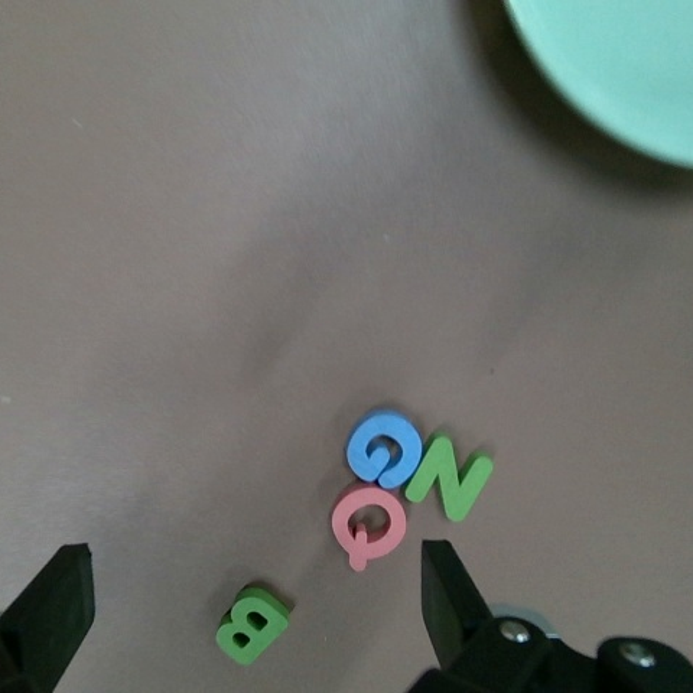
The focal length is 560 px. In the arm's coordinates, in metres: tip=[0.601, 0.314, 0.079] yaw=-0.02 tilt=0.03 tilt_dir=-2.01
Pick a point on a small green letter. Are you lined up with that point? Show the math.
Small green letter: at (256, 620)
Where the gripper would land: (269, 457)
Error right in the picture ≈ -0.007 m
Error up in the picture ≈ -0.075 m
Picture right, in the arm's axes = (cos(yaw), sin(yaw)) = (cos(-0.02), sin(-0.02)) = (1.000, -0.020)
Picture up, in the arm's axes = (-sin(yaw), cos(yaw)) = (0.020, 1.000)
Move = error right · picture right + error up · picture up = -0.007 · (1.000, -0.020) + (-0.075) · (0.020, 1.000) = (-0.009, -0.075) m
Goal = tip + move = (0.601, 0.314) + (-0.009, -0.075) = (0.592, 0.239) m
Length of the move = √((-0.009)² + (-0.075)²) = 0.076 m
Lined up (within 0.02 m)? 0.076 ≥ 0.02, so no
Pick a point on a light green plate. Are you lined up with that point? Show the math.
Light green plate: at (657, 71)
Where the gripper would land: (269, 457)
Error right in the picture ≈ 0.155 m
Error up in the picture ≈ 0.156 m
Picture right, in the arm's axes = (cos(yaw), sin(yaw)) = (cos(-0.02), sin(-0.02)) = (1.000, -0.020)
Picture up, in the arm's axes = (-sin(yaw), cos(yaw)) = (0.020, 1.000)
Move = error right · picture right + error up · picture up = 0.155 · (1.000, -0.020) + 0.156 · (0.020, 1.000) = (0.158, 0.153) m
Goal = tip + move = (0.601, 0.314) + (0.158, 0.153) = (0.759, 0.467) m
Length of the move = √(0.158² + 0.153²) = 0.220 m
Lined up (within 0.02 m)? 0.220 ≥ 0.02, so no
